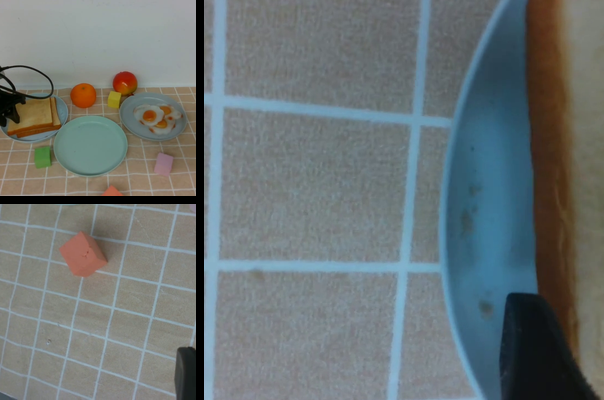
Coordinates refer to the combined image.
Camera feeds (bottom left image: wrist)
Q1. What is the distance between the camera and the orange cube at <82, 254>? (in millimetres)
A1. 274 millimetres

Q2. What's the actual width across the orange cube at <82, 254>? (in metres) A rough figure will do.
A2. 0.04 metres

